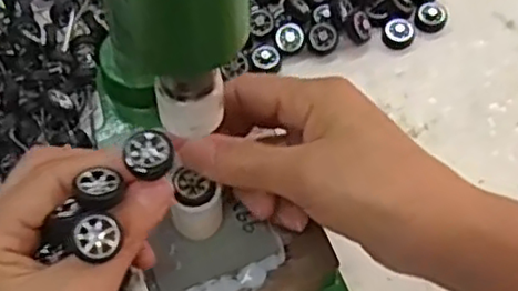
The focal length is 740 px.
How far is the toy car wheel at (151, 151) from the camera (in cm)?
29.3
